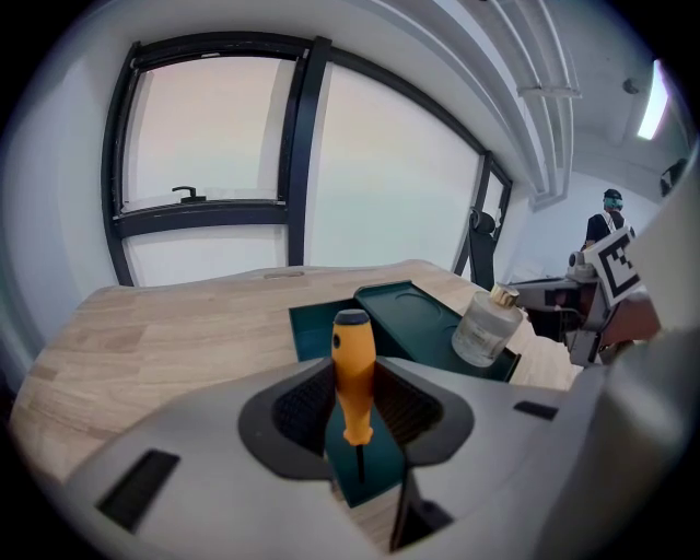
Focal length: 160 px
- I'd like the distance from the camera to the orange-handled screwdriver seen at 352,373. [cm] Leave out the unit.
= 10.0
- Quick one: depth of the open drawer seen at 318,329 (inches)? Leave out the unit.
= 10.6
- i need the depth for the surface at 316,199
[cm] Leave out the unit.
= 75.4
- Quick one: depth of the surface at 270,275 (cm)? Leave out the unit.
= 44.4
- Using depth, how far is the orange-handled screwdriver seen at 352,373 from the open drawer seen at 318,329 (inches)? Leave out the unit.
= 7.0
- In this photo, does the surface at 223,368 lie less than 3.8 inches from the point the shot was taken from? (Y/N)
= N
